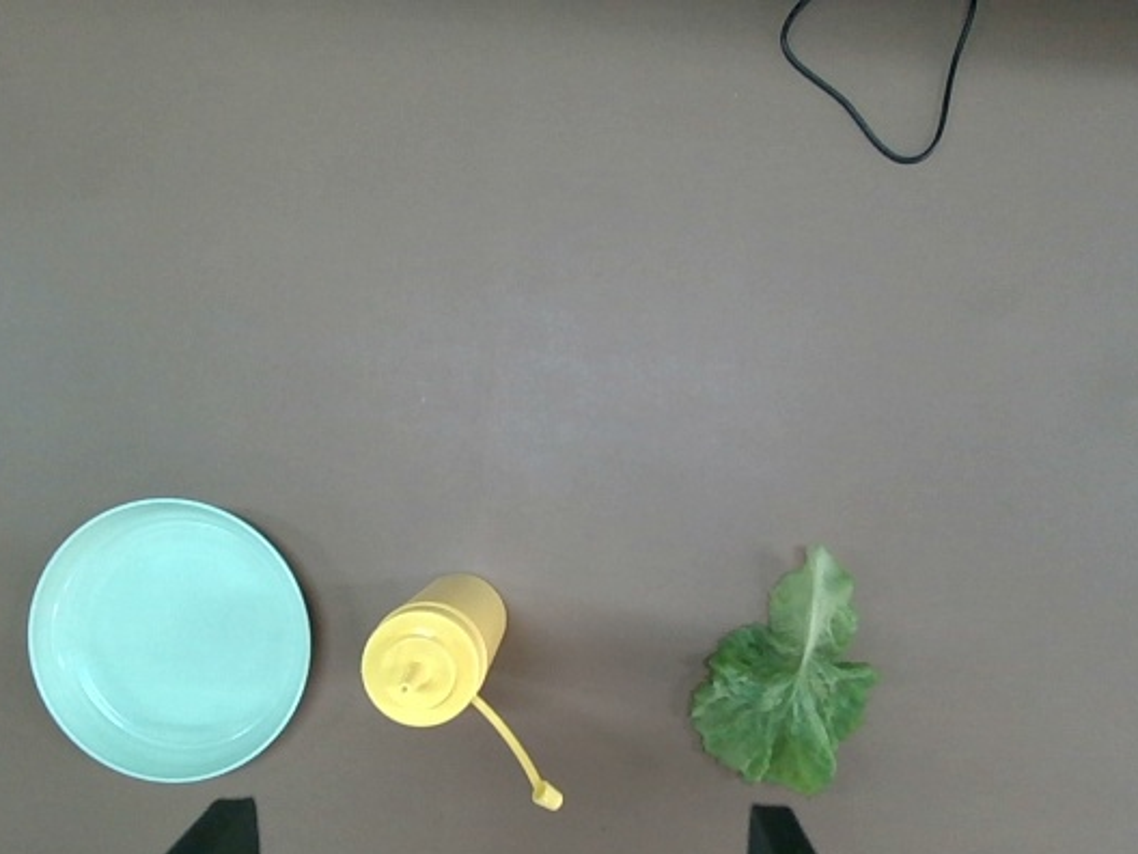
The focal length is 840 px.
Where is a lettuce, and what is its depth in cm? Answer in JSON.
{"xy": [774, 706], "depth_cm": 57.3}
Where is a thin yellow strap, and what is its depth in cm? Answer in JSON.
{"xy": [546, 796], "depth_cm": 51.0}
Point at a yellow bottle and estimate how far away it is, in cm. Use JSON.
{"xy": [425, 658], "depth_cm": 42.5}
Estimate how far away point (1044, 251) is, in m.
0.574
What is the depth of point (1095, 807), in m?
0.589
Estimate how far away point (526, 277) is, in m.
0.583
